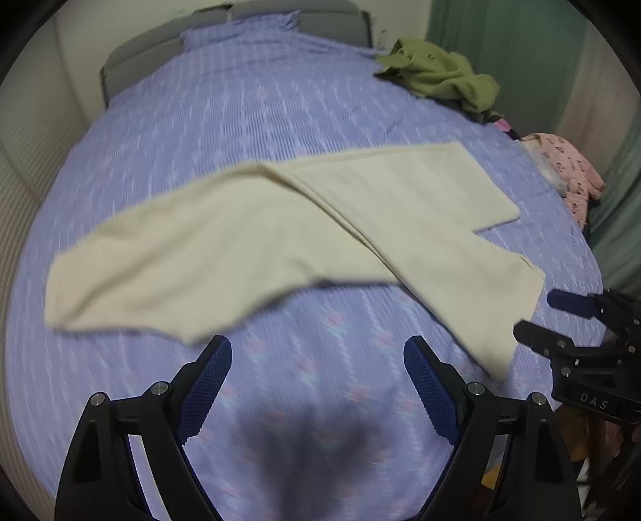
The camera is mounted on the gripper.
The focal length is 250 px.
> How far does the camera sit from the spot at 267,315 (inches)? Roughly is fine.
11
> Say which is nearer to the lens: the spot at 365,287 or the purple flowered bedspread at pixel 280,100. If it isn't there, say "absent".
spot at 365,287
